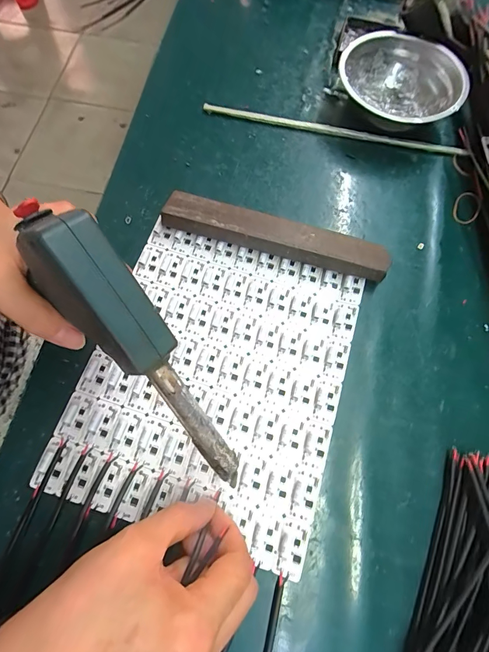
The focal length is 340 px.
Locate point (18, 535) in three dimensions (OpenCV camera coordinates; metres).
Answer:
(-0.153, 0.142, 0.229)

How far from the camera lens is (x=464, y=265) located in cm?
31.6

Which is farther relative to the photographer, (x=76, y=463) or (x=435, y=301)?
(x=435, y=301)

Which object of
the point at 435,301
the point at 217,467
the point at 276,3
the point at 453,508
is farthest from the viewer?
the point at 276,3

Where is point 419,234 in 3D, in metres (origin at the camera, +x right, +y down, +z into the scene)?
(0.167, -0.088, 0.324)

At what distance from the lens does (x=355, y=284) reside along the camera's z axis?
29.9 cm

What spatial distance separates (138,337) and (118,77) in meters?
1.53

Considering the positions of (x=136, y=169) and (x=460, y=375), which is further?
(x=136, y=169)

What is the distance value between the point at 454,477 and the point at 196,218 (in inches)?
11.34

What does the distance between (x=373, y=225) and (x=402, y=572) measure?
0.28m

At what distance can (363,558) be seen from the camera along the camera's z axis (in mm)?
238

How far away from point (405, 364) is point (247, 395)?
13.6cm

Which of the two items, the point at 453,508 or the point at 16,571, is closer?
the point at 16,571

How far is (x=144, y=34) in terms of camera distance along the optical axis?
127.2 cm

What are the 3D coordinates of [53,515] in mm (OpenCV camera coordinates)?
(-133, 131, 236)

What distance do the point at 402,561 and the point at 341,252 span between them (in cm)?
23.4

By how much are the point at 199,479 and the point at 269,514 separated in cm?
5.5

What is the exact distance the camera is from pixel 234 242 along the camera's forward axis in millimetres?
303

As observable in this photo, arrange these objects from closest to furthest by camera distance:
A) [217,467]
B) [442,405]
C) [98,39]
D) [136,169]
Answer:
[217,467]
[442,405]
[136,169]
[98,39]

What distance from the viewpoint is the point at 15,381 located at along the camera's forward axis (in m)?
0.31

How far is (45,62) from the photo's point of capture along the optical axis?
1.42 m

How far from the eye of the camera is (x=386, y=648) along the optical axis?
22.0 centimetres

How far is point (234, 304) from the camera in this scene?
0.964 feet
